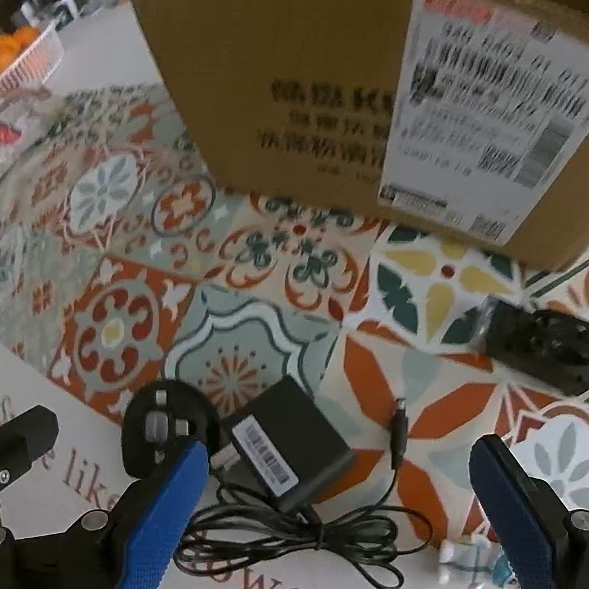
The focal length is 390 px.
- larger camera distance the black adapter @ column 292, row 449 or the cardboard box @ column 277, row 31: black adapter
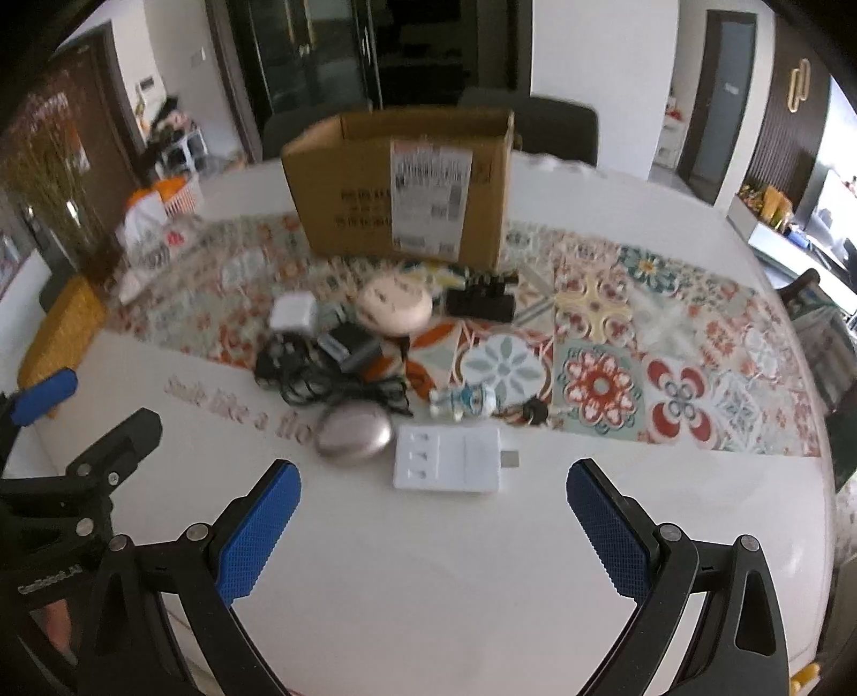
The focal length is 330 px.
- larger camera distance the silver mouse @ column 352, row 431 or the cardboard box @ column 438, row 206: cardboard box
